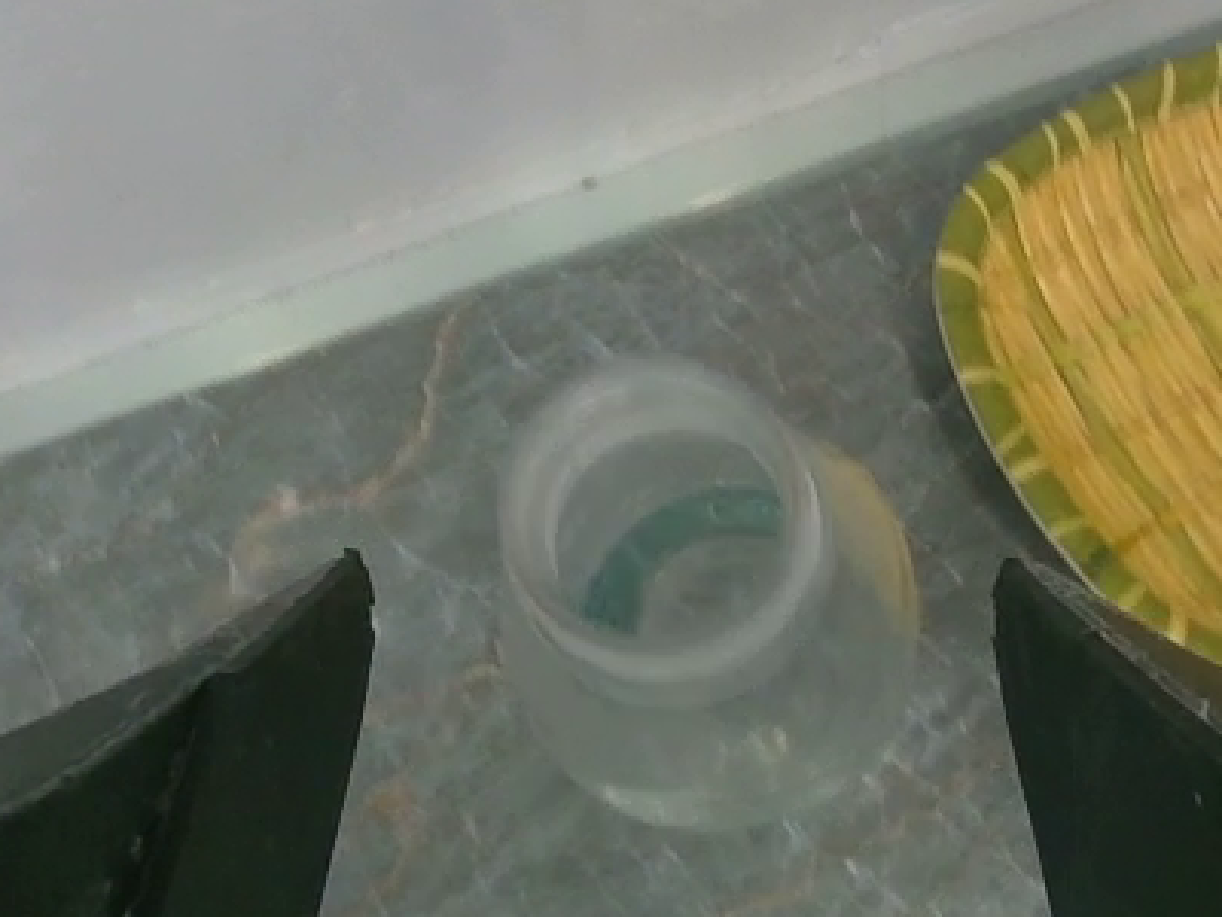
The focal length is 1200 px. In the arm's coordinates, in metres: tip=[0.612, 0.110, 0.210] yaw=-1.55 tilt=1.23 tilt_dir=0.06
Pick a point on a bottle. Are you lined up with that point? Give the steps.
Bottle: pixel (708, 574)
Where the gripper would land if it went straight down: (682, 591)
Gap right in the image: about 0.006 m
Gap up in the image: about -0.005 m
Image right, in the arm's axes = (cos(yaw), sin(yaw)) = (cos(-1.55), sin(-1.55)) = (0.021, -1.000)
Image up, in the arm's axes = (-sin(yaw), cos(yaw)) = (1.000, 0.021)
Move = gap right * image right + gap up * image up = 0.006 * (0.021, -1.000) + (-0.005) * (1.000, 0.021) = (-0.005, -0.006) m
New position = tip + move = (0.612, 0.110) + (-0.005, -0.006) = (0.607, 0.104) m
Distance to move = sqrt((-0.005)^2 + (-0.006)^2) = 0.008 m
Lined up (within 0.02 m)? 0.008 < 0.02, so yes
